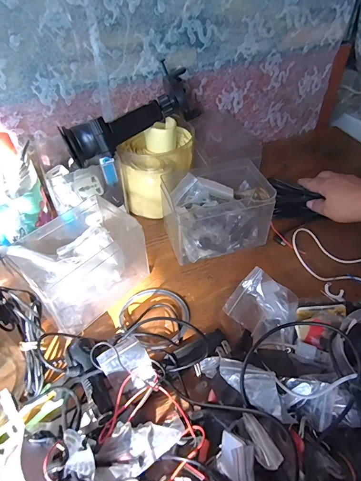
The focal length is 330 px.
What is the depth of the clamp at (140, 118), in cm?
45.6
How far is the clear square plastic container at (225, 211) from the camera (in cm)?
47.9
